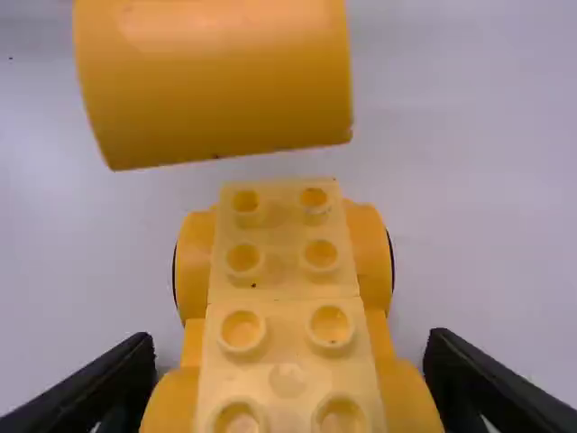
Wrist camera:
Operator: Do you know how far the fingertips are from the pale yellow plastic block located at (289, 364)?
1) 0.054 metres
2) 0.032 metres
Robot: 2
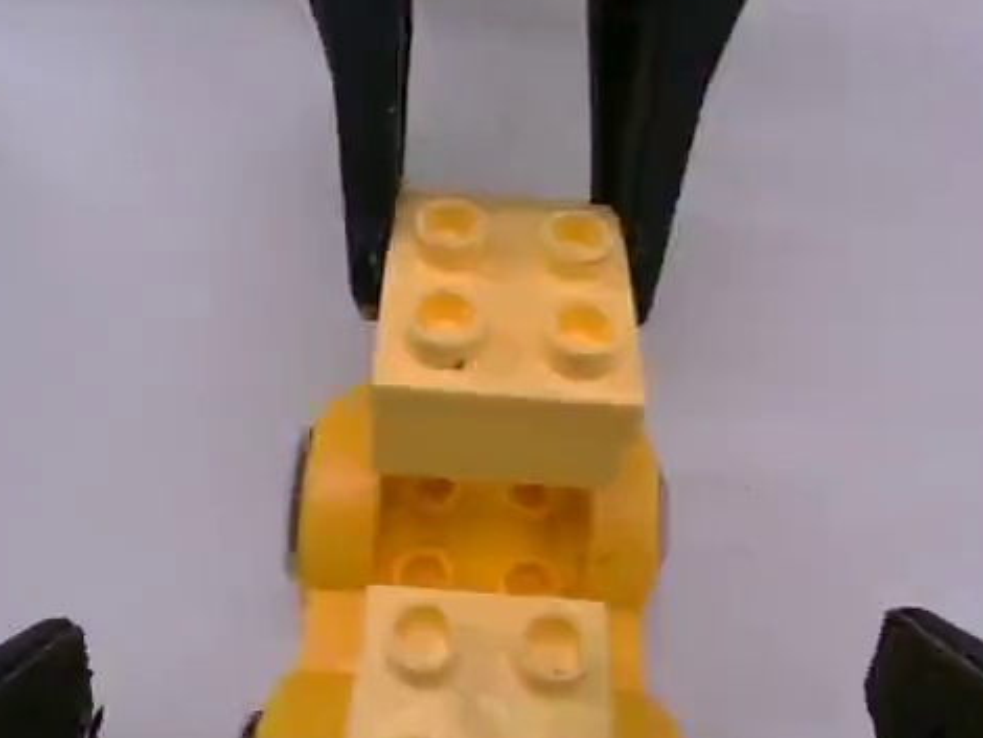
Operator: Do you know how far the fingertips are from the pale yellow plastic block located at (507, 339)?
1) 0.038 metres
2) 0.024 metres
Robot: 1
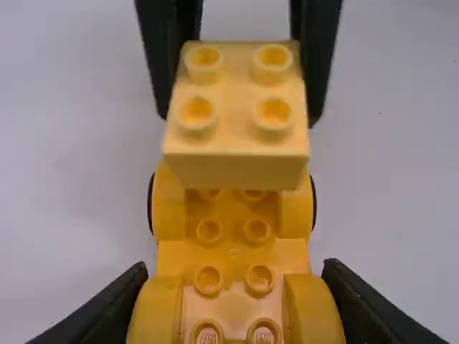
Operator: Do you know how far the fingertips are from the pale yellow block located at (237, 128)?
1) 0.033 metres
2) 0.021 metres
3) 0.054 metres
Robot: 3
